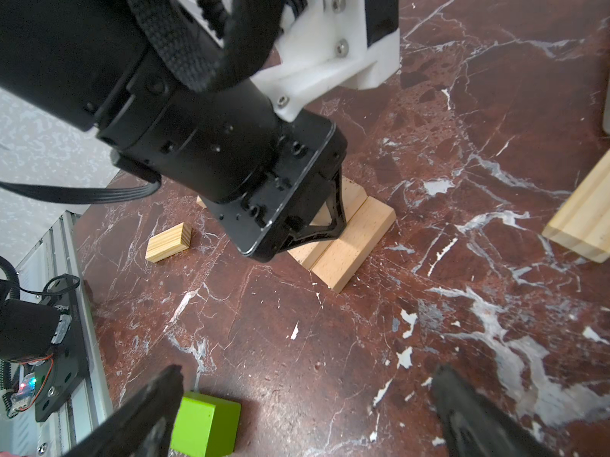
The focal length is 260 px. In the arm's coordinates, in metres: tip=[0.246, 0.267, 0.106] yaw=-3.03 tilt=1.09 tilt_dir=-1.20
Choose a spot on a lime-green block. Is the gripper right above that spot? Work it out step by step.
Lime-green block: at (206, 425)
Going straight down, the gripper lands at: (369, 387)
Offset right in the picture ≈ -0.108 m
Offset up in the picture ≈ -0.019 m
Picture right, in the arm's axes = (cos(yaw), sin(yaw)) = (cos(-3.03), sin(-3.03)) = (-0.994, -0.111)
Picture up, in the arm's axes = (-sin(yaw), cos(yaw)) = (0.111, -0.994)
Move = offset right · picture right + offset up · picture up = -0.108 · (-0.994, -0.111) + (-0.019) · (0.111, -0.994) = (0.105, 0.031) m
Target = tip + move = (0.246, 0.267) + (0.105, 0.031) = (0.351, 0.298) m
Distance to move = √(0.105² + 0.031²) = 0.109 m
Lined up (within 0.02 m)? 0.109 ≥ 0.02, so no
